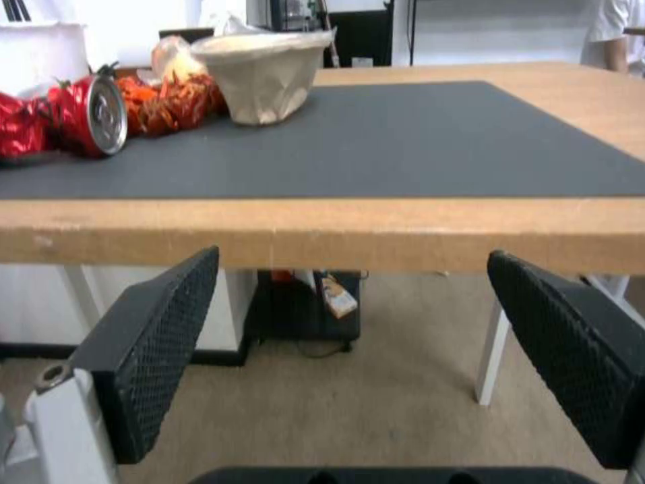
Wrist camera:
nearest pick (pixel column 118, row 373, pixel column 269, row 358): Pixel column 118, row 373
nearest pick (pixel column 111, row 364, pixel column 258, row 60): Pixel column 111, row 364
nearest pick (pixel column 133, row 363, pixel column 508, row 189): Pixel column 133, row 363
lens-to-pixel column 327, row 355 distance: 1187 mm
